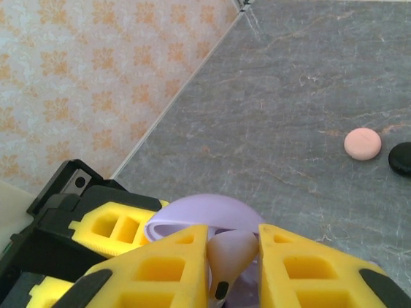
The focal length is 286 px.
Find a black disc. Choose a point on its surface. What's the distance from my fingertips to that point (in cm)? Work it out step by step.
Where the fingertips would meet: at (235, 237), depth ≈ 9.3 cm
Black disc: at (409, 158), depth ≈ 36.7 cm
Forward = object depth − fingertip depth = 36.7 − 9.3 = 27.4 cm
Right of the fingertips ≈ 22.7 cm
Down from the fingertips ≈ 0.2 cm
Straight-line distance = √(forward² + right² + down²) = √(27.4² + 22.7² + 0.2²) = 35.6 cm
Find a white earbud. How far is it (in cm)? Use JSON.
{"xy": [233, 246], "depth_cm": 8.6}
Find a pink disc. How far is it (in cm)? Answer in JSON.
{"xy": [362, 143], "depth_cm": 40.7}
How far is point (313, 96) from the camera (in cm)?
51.2
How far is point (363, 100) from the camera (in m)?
0.463
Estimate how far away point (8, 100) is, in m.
0.519
